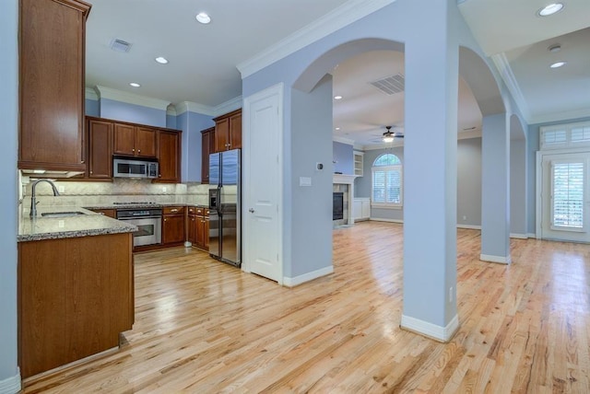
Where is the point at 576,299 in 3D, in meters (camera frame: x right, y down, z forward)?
(3.07, 1.12, 3.02)

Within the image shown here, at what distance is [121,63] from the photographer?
13.1 ft

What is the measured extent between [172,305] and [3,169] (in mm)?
1862

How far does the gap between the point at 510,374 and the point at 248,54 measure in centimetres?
417

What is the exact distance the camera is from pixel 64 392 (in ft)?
5.27

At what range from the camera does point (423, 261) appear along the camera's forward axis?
226 cm

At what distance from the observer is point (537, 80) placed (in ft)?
15.2

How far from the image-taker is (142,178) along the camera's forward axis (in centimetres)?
540

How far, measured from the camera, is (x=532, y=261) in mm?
4645

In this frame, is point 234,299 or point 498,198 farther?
point 498,198

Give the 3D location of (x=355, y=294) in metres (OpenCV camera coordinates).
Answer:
(0.69, 1.11, 3.16)

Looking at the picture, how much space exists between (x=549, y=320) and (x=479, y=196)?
6859 mm

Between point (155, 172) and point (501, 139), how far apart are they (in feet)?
20.4

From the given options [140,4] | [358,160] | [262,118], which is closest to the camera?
[140,4]

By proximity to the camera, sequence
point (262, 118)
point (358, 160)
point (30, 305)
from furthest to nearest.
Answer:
point (358, 160) > point (262, 118) > point (30, 305)

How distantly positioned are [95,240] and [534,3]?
12.7 ft

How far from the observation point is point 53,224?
2.20 m

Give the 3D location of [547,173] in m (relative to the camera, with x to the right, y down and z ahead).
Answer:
(6.10, -0.57, 6.69)

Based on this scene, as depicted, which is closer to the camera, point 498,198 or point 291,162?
point 291,162

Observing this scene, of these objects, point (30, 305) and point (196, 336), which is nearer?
point (30, 305)

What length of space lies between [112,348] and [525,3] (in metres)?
4.22

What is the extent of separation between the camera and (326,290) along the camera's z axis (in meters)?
3.28

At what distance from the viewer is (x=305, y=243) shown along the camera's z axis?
3.59m
